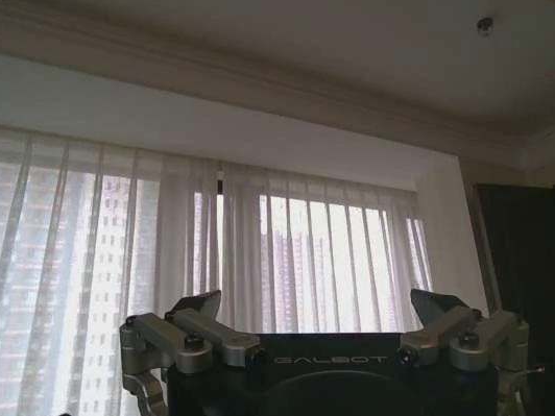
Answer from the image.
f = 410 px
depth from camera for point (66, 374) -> The distance between the lens and point (66, 374) is 211 cm.
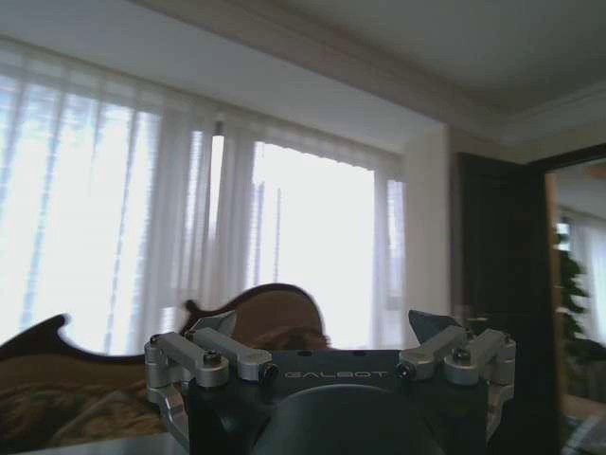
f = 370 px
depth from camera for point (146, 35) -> The distance between the lens and point (146, 35) is 179 cm.
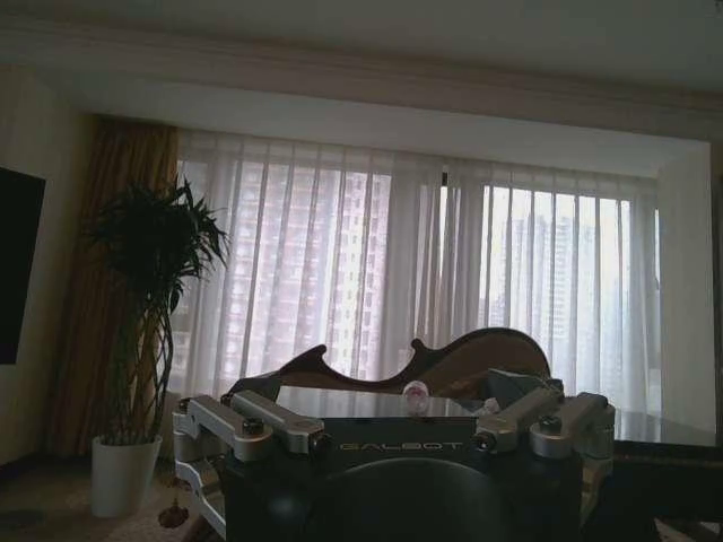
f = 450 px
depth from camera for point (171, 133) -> The distance between the lens and point (171, 133) is 303 cm.
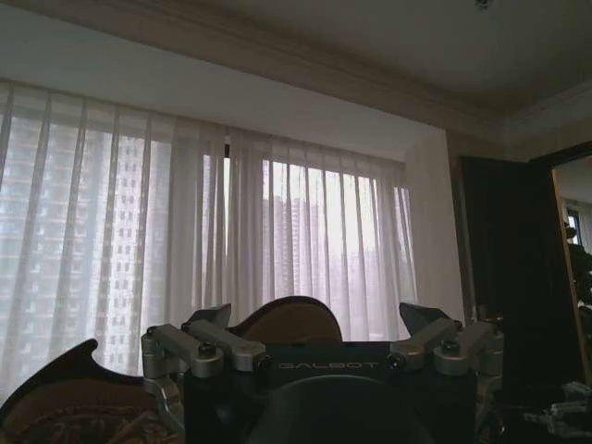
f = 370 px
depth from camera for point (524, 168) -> The distance between the lens and point (524, 168) is 257 cm.
